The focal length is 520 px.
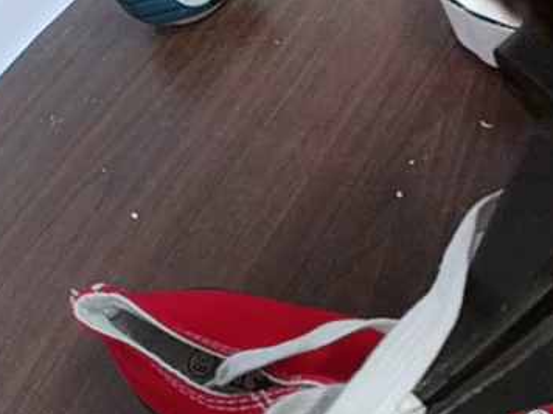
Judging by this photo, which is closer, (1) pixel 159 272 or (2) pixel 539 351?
(2) pixel 539 351

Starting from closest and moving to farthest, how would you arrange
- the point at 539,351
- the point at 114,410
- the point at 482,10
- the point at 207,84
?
the point at 539,351, the point at 114,410, the point at 482,10, the point at 207,84

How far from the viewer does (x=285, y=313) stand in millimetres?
194

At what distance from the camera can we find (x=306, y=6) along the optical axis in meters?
0.380

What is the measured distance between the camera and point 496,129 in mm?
266

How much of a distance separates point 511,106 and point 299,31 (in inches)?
6.36

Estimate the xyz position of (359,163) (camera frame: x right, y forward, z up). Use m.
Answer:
(0.044, 0.277, 0.023)

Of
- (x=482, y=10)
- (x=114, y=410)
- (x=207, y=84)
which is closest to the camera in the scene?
(x=114, y=410)

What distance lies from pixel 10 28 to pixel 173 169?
1.087 feet

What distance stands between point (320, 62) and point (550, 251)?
27.1 cm

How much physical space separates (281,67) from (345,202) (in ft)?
0.409

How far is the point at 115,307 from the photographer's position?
180 millimetres

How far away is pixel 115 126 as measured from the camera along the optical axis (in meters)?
0.357

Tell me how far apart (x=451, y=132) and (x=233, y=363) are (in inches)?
6.97

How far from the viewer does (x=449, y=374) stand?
0.098 m

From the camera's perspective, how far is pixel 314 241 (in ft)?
0.840

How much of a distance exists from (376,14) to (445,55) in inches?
2.65

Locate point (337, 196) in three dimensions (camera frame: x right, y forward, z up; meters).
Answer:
(0.032, 0.268, 0.006)

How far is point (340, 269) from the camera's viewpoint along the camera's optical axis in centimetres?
24.3

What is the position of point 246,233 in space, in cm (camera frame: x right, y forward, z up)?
(-1.6, 27.1, -1.4)

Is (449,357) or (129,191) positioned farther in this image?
(129,191)

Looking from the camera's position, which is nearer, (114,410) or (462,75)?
(114,410)

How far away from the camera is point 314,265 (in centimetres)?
24.8
